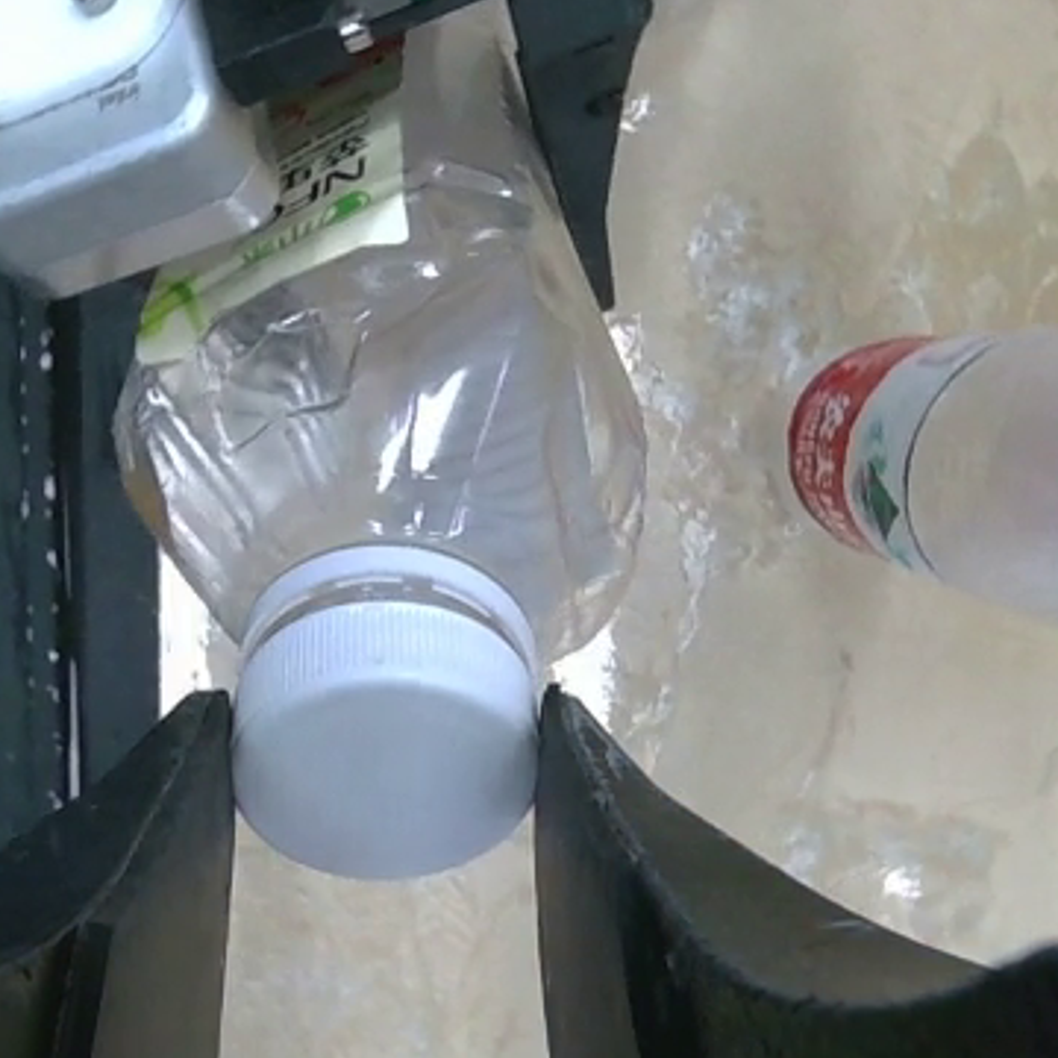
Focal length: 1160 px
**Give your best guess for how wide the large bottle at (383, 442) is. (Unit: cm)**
7.9 centimeters.

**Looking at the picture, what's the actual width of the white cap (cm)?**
3.5 centimeters.

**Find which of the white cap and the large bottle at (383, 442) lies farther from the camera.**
The large bottle.

